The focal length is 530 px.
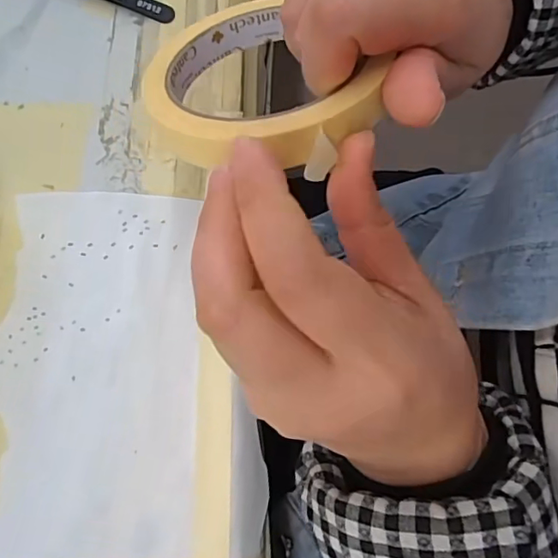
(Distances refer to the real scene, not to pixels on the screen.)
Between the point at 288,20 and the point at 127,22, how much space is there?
0.393 ft

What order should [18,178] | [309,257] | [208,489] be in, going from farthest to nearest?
1. [18,178]
2. [208,489]
3. [309,257]

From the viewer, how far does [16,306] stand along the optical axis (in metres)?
0.239

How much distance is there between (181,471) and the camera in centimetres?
22.4

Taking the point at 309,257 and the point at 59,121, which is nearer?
the point at 309,257

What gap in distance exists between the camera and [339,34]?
6.08 inches

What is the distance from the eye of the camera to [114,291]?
9.48 inches

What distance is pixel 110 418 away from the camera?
22.7 centimetres

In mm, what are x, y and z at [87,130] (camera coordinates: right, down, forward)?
(-98, -77, 262)

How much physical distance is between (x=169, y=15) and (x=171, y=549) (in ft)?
0.838

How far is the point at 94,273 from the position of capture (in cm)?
24.3

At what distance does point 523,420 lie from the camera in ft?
0.676

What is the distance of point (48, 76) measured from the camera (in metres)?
0.270

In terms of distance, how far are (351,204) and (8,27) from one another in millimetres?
236

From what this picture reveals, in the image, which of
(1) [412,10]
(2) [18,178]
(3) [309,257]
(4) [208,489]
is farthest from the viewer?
(2) [18,178]

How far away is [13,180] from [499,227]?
0.230 metres

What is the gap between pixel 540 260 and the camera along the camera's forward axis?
0.207 m

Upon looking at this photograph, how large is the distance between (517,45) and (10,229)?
25.1 cm

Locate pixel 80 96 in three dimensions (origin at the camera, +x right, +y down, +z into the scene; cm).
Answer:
(-10.5, -9.6, 26.6)

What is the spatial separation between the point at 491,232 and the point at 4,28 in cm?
27.7

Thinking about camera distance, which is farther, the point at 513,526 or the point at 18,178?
the point at 18,178

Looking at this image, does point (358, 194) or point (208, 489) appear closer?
point (358, 194)

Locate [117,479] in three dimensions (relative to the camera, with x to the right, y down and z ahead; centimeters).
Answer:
(-6.5, 8.0, 22.1)
